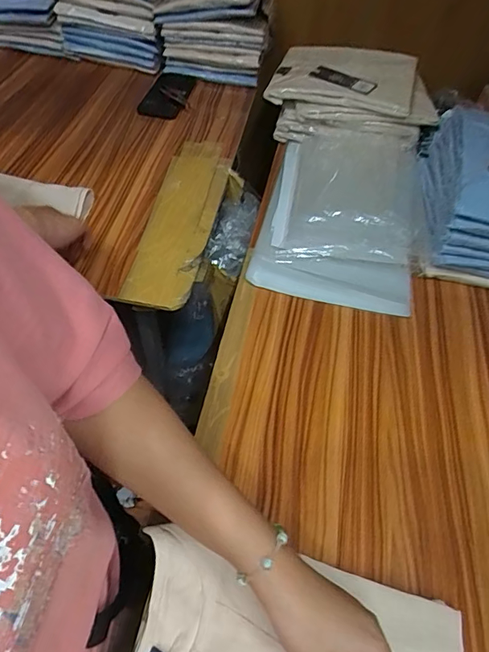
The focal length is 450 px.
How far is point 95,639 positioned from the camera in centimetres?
34.3

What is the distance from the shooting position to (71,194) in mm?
713

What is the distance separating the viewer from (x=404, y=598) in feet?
1.278

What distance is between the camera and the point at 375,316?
61.9 centimetres

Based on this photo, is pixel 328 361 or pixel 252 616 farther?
pixel 328 361

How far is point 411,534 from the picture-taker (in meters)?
0.444

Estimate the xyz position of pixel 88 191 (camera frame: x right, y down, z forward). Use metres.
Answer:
(-0.245, -0.210, 0.705)

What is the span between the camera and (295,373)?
0.560 m

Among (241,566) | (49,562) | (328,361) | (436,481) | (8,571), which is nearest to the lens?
(8,571)

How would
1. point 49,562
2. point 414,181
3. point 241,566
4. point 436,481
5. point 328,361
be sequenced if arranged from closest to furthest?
point 49,562 → point 241,566 → point 436,481 → point 328,361 → point 414,181

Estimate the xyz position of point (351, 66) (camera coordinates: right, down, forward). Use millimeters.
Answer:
(205, -500, 869)

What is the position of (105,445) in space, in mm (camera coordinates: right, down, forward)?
(-99, 85, 320)

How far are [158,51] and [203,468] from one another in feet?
3.229

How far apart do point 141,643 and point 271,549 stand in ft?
0.480

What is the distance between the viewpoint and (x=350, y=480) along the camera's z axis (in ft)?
1.554

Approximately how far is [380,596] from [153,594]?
19.4 centimetres

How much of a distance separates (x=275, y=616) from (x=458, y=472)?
0.282 meters

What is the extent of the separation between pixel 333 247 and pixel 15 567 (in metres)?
0.541

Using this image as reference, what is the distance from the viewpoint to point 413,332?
605 millimetres

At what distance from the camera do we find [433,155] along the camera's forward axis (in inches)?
30.04

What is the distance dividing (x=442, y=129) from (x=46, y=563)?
32.27 inches

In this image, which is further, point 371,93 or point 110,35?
point 110,35
